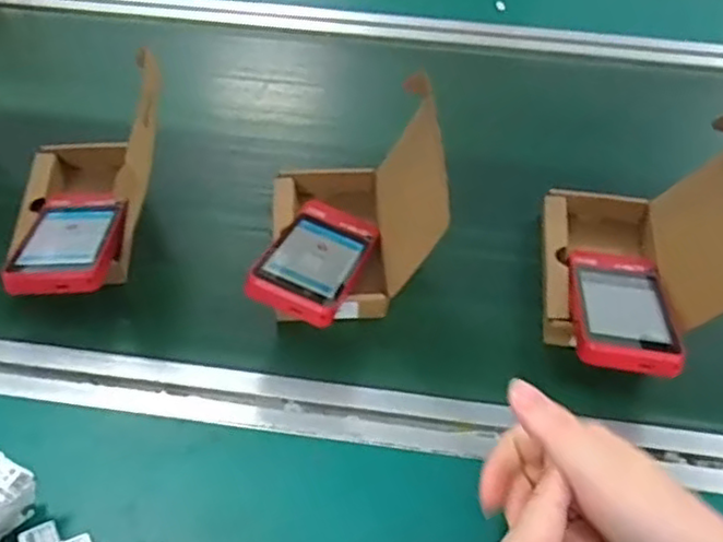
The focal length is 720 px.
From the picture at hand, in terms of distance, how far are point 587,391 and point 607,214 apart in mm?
174

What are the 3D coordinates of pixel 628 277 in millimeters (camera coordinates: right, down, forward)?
(191, 4, 518)

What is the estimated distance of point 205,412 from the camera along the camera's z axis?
477 millimetres

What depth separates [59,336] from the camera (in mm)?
525

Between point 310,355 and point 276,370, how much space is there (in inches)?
1.03

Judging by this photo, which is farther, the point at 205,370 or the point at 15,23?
the point at 15,23

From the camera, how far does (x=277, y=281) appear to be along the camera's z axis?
480 millimetres

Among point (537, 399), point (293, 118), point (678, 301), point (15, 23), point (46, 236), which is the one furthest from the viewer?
point (15, 23)

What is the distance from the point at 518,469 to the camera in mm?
390

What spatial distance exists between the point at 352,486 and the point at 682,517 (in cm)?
18.8

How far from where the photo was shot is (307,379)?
498mm

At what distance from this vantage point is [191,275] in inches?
21.84

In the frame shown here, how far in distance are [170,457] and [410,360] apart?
0.172m

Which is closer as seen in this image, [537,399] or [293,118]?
[537,399]

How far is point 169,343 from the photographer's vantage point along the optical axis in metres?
0.518

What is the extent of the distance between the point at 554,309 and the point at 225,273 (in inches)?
9.71

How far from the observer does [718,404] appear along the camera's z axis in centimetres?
48.7

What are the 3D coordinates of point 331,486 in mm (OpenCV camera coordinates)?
(-18, 131, 439)

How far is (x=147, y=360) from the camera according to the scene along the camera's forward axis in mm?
508

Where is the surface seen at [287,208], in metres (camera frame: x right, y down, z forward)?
(-0.058, -0.049, 0.570)

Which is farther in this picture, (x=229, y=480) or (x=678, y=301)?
(x=678, y=301)

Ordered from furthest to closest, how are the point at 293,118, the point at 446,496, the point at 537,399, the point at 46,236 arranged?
the point at 293,118, the point at 46,236, the point at 446,496, the point at 537,399

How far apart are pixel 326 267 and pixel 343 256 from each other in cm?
1.8
